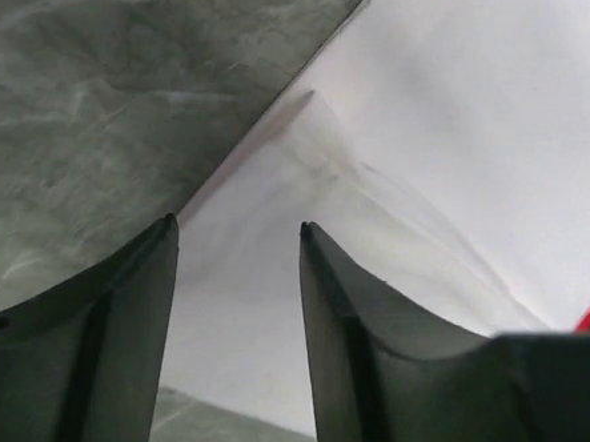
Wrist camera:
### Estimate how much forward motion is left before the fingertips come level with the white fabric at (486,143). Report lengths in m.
around 0.057 m

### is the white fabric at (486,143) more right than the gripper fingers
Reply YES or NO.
YES

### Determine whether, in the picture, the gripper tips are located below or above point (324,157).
below

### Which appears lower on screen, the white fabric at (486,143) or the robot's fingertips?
the robot's fingertips

